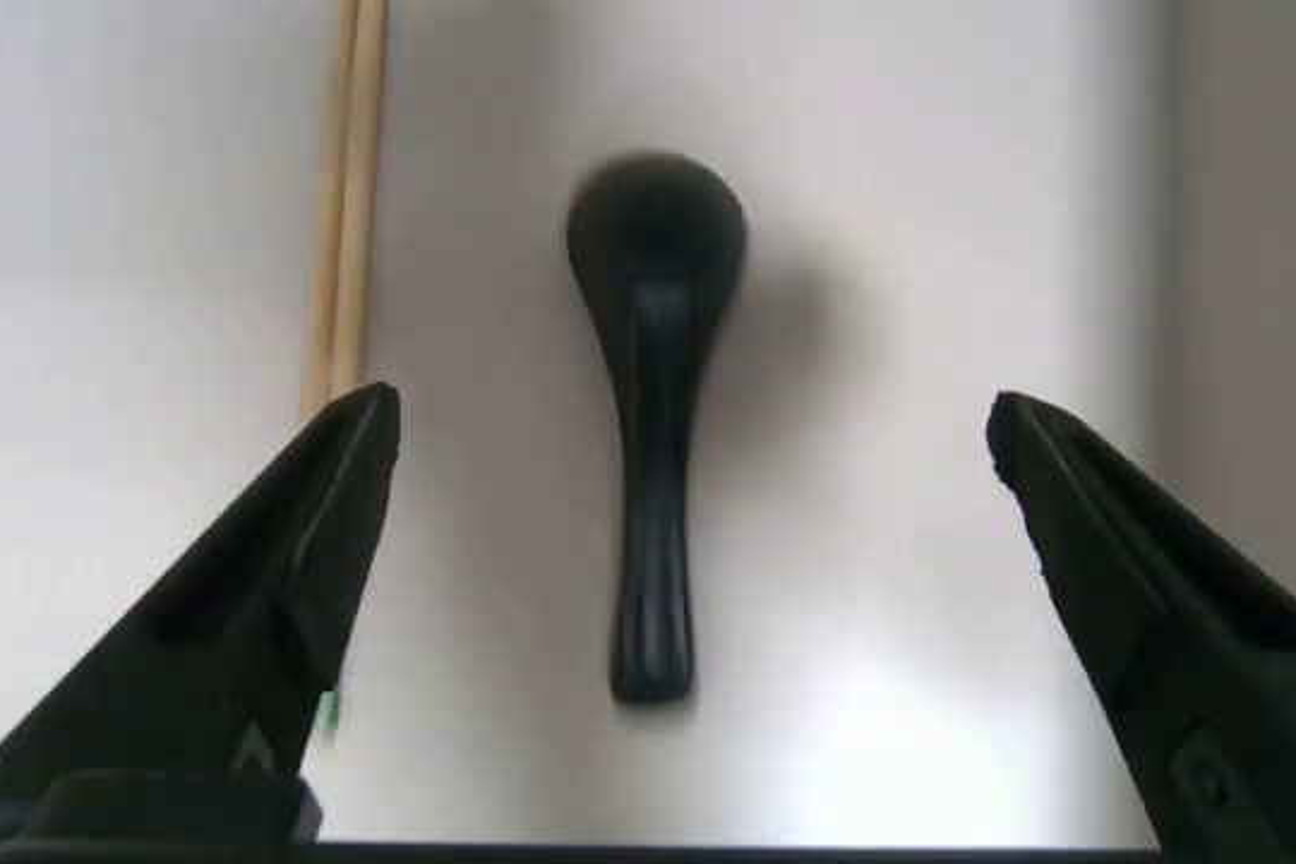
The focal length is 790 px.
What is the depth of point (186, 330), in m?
0.20
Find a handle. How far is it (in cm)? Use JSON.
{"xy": [654, 622], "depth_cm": 18.7}
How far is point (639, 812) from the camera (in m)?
0.19
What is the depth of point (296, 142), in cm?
20.0
